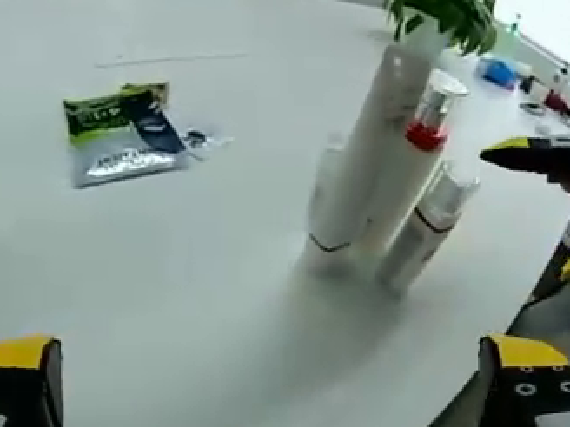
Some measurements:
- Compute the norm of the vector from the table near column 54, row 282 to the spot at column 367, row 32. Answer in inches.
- approximately 42.2 inches
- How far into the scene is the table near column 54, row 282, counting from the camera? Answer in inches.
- approximately 8.9 inches
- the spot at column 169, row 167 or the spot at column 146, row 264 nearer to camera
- the spot at column 146, row 264
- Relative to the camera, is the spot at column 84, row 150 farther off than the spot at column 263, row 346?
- yes
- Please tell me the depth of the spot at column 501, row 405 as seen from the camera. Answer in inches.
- approximately 2.8 inches
